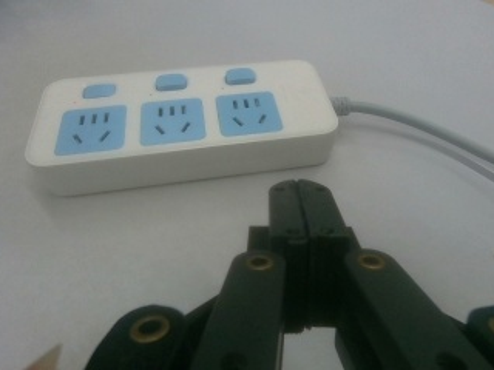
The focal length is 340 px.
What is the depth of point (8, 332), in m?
0.147
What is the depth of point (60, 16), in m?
0.294
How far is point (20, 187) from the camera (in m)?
0.190
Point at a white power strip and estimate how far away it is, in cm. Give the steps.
Location: (145, 128)
Edge pixels: (27, 142), (329, 104)
Size in the image = sqrt((329 - 27)^2 + (142 - 104)^2) = 304 px
Physical size ≈ 16.5 cm
Distance = focal length * physical size / size in the image = 340 * 16.5 / 304 = 18.5 cm
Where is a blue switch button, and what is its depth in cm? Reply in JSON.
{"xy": [241, 76], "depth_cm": 20.7}
